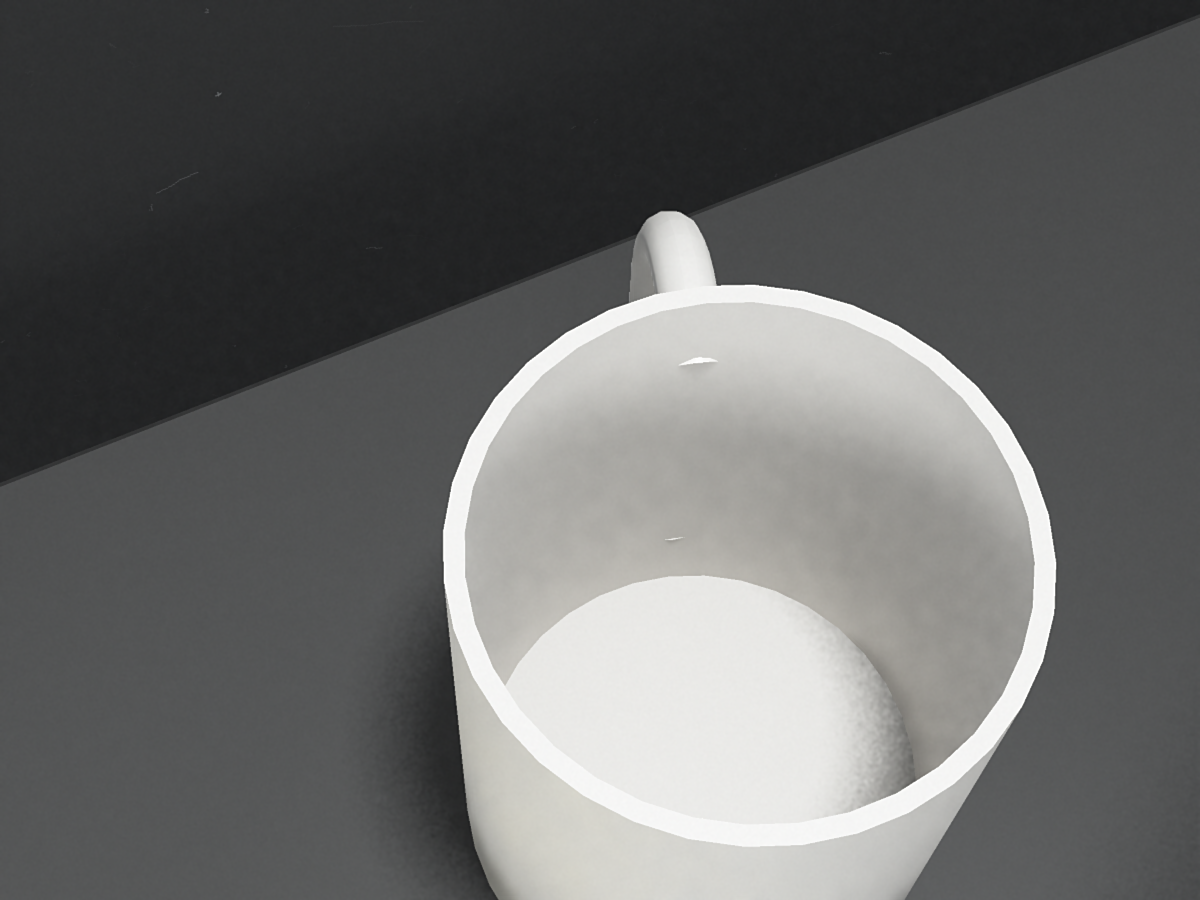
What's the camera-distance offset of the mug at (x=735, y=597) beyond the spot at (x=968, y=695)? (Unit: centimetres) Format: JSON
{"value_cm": 6.4}
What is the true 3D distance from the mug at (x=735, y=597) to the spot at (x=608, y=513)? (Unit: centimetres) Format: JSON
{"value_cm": 4.5}
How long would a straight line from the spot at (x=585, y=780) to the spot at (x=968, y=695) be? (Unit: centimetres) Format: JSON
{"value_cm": 8.7}
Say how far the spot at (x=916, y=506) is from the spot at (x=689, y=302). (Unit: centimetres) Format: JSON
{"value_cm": 5.7}
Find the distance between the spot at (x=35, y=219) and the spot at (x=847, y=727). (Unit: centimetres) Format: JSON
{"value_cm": 21.5}
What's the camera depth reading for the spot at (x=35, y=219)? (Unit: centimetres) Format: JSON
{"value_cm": 46.5}
